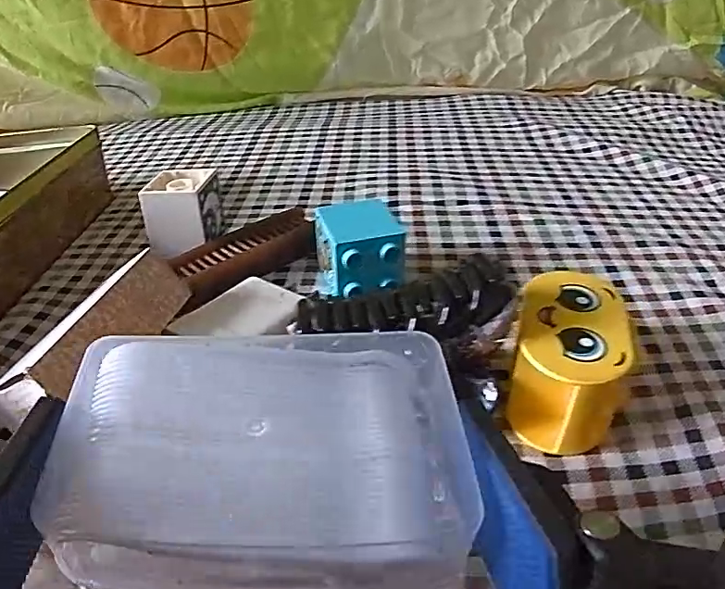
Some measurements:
(1) Camera-to-surface at [519, 413] range?
Solution: 7.0 in.
(2) Camera-to-surface at [327, 345] range?
Solution: 4.6 in.
(3) Camera-to-surface at [412, 307] range?
Solution: 6.8 in.
(4) Camera-to-surface at [167, 543] range?
Solution: 3.3 in.
(5) Camera-to-surface at [90, 390] range?
Solution: 4.1 in.
(6) Camera-to-surface at [596, 421] range?
Solution: 6.5 in.
